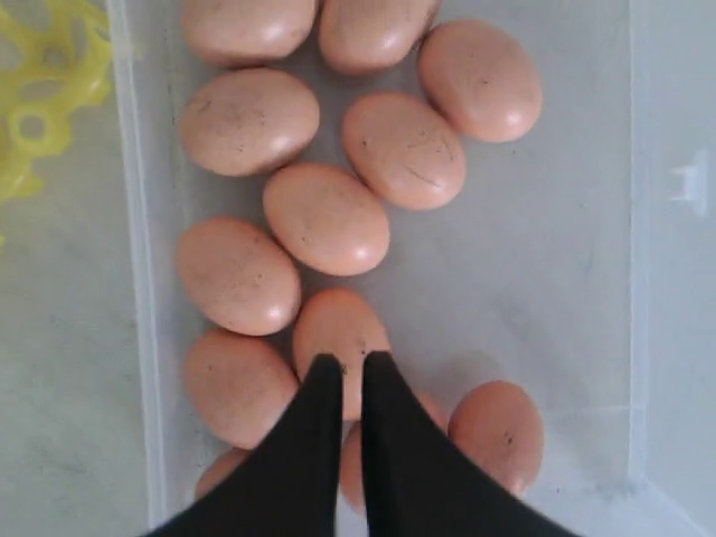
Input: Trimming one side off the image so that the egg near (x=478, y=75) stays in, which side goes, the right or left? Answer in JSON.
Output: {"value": "left"}
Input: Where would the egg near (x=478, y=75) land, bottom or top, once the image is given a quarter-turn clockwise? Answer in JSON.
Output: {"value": "bottom"}
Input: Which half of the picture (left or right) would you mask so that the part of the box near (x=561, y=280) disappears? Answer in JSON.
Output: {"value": "right"}
